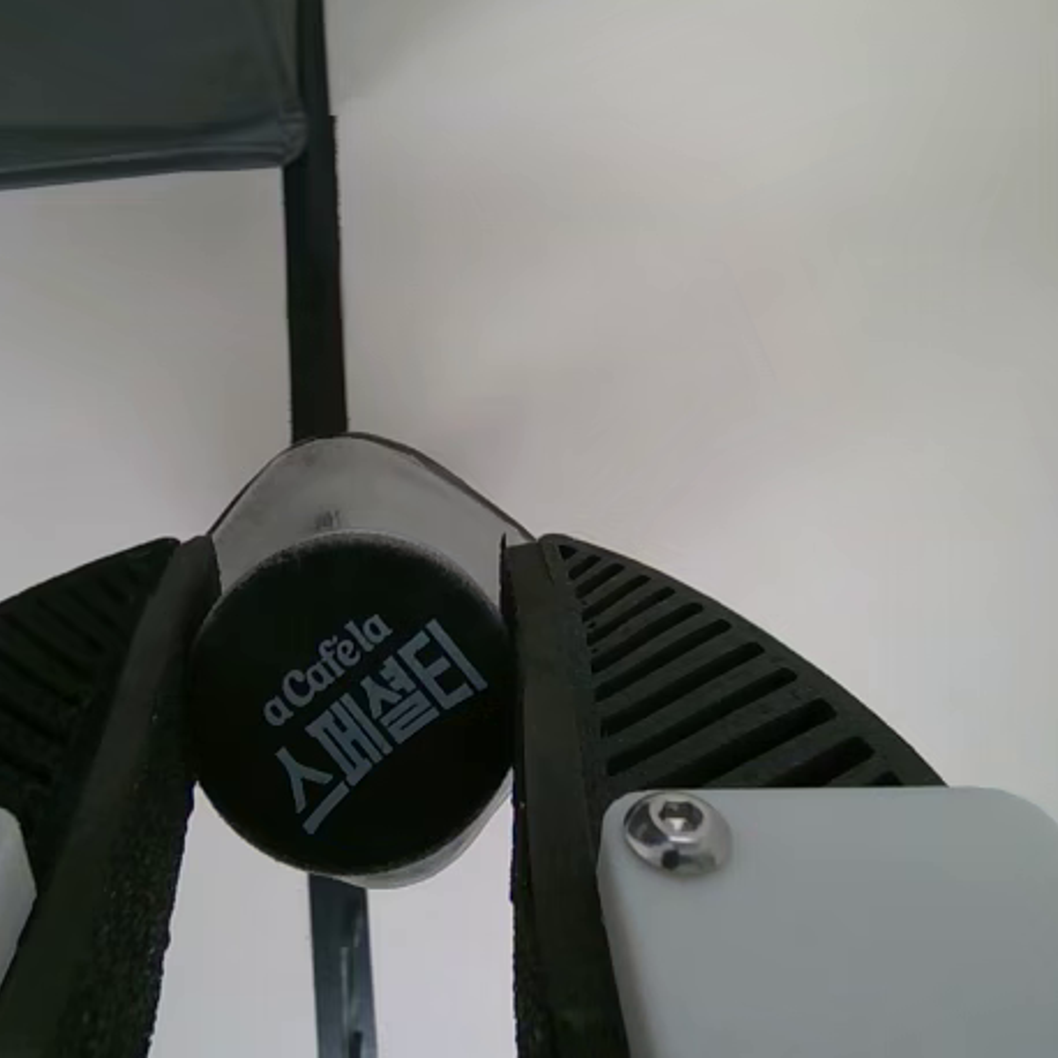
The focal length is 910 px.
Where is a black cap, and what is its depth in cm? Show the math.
Pixel: (349, 705)
Endpoints: (349, 534), (349, 874)
Size in the image = 874 - 534 = 340 px
Real size ≈ 3.8 cm
Depth = focal length * real size / size in the image = 910 * 3.8 / 340 = 10.2 cm
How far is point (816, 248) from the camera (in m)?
0.314
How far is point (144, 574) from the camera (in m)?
0.108
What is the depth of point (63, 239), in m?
0.309
